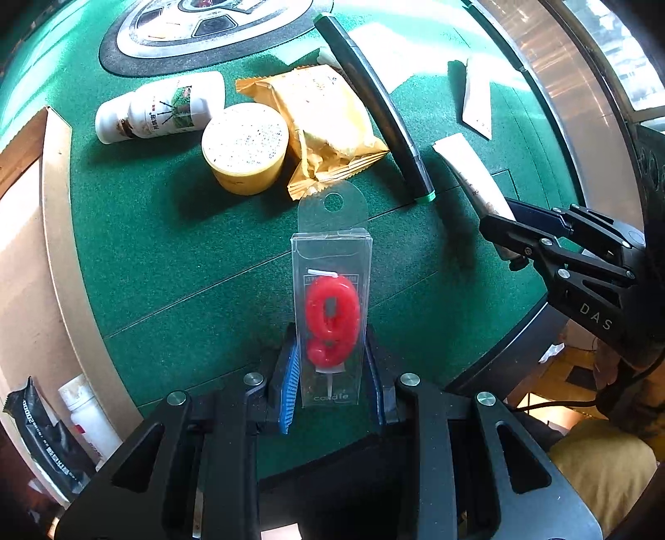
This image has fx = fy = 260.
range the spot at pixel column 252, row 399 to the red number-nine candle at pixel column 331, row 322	1.6 in
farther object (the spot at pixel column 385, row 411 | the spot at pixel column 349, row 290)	the spot at pixel column 349, row 290
